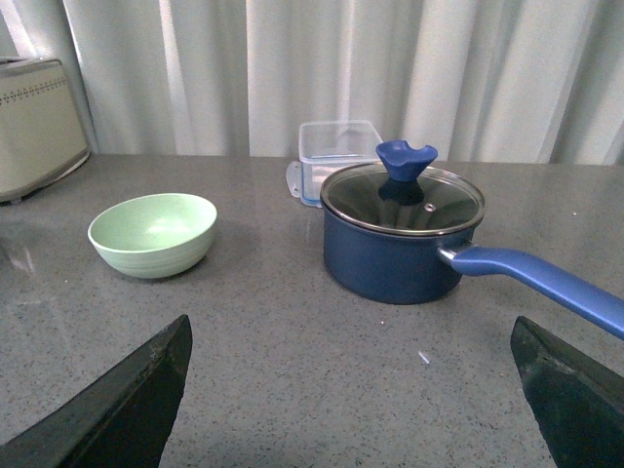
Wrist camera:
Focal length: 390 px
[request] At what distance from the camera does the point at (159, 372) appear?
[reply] 8 centimetres
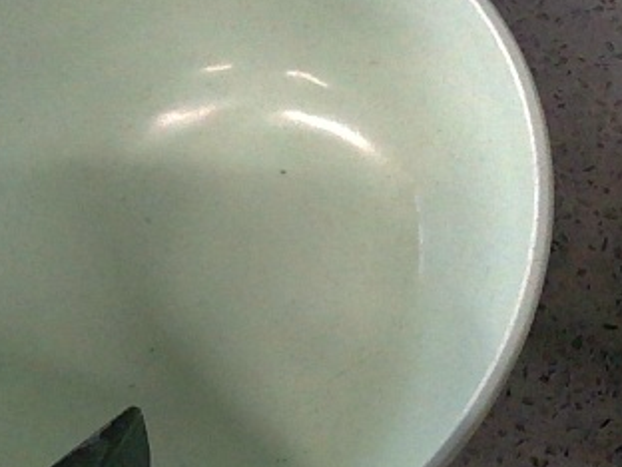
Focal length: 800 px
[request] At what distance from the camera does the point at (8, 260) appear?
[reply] 18 centimetres
